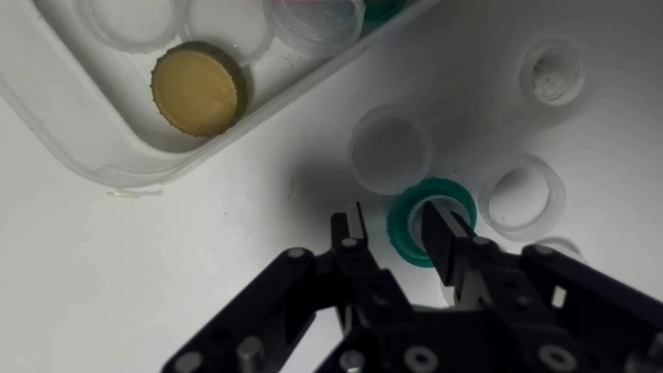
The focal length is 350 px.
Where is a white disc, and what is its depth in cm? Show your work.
Position in the image: (390, 151)
Endpoints: (367, 112), (410, 186)
Apparent size = √((410 - 367)² + (186 - 112)²) = 86 px
Actual size ≈ 4.3 cm
Depth = focal length × actual size / apparent size = 350 × 4.3 / 86 = 17.5 cm
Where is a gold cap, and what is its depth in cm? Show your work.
Position in the image: (193, 88)
Endpoints: (164, 118), (234, 59)
Apparent size = √((234 - 164)² + (118 - 59)²) = 92 px
Actual size ≈ 3.9 cm
Depth = focal length × actual size / apparent size = 350 × 3.9 / 92 = 14.8 cm
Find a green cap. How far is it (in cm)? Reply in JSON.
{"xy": [406, 218], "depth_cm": 17.4}
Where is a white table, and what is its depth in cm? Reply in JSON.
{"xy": [155, 289], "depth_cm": 18.3}
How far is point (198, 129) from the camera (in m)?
0.154
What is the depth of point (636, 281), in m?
0.200
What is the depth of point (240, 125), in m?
0.160
